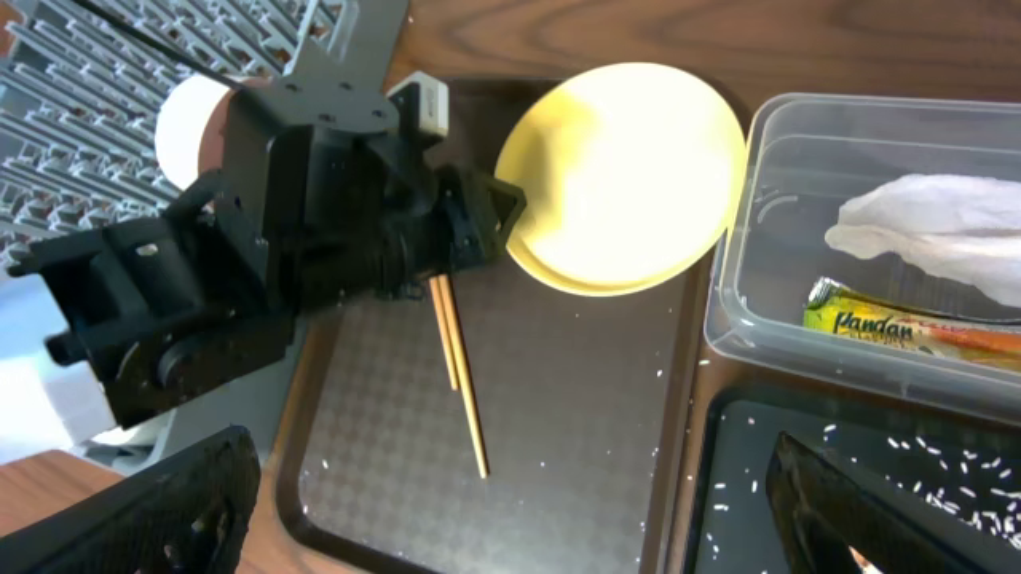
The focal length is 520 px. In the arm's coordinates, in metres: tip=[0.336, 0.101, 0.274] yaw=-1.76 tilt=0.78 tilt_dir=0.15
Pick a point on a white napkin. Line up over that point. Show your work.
White napkin: at (942, 220)
Spot straight below the gripper: (634, 451)
Gap right in the picture: about 0.186 m
Gap up in the picture: about 0.130 m
Picture right, in the arm's axes = (cos(yaw), sin(yaw)) = (cos(-1.76), sin(-1.76)) = (-0.188, -0.982)
Picture up, in the arm's axes = (-sin(yaw), cos(yaw)) = (0.982, -0.188)
Move = gap right * picture right + gap up * picture up = 0.186 * (-0.188, -0.982) + 0.130 * (0.982, -0.188) = (0.093, -0.207) m
New position = tip + move = (0.336, 0.101) + (0.093, -0.207) = (0.429, -0.106) m
Length of the move = sqrt(0.093^2 + (-0.207)^2) = 0.227 m
Lined up to begin with (within 0.02 m)? 0.227 >= 0.02, so no
